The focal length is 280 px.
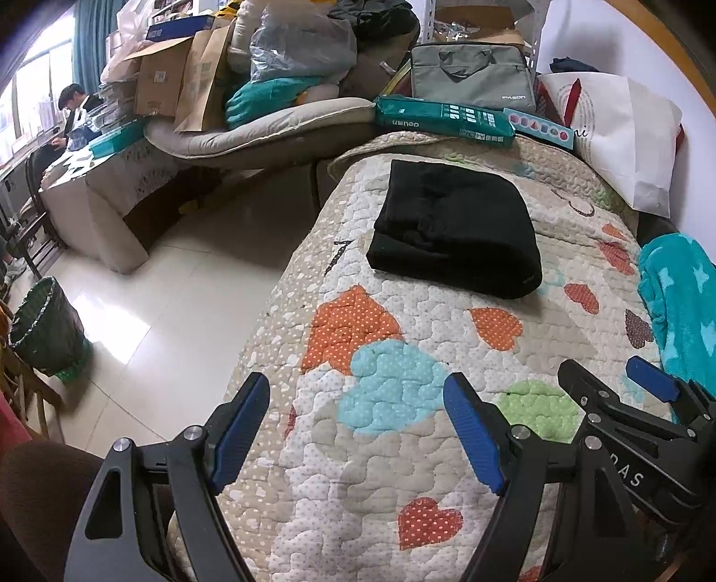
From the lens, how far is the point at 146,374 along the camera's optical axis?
54.6cm

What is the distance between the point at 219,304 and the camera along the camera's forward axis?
71.1cm

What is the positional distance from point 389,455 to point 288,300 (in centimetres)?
19.5

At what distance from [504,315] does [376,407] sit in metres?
0.164

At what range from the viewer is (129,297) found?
0.717 m

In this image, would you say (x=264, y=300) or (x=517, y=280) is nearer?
(x=517, y=280)

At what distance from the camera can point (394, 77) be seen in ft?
2.158

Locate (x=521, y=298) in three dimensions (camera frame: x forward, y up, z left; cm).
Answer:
(27.6, 0.4, -18.9)

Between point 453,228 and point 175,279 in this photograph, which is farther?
point 175,279

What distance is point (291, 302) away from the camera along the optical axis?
0.961 feet

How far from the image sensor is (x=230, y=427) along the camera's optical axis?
7.4 centimetres

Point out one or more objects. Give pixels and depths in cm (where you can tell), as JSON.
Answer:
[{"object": "black pants", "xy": [456, 225], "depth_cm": 25.7}, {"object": "heart-patterned quilt", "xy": [402, 515], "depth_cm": 14.1}, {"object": "bin", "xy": [44, 327]}]

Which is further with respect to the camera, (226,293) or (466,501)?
(226,293)

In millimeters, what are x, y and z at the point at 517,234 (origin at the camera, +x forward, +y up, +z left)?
(240, 68, -164)

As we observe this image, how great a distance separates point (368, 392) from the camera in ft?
0.675

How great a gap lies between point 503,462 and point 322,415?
0.155 metres

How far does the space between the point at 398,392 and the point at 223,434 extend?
15.5cm

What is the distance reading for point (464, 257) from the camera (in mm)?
252
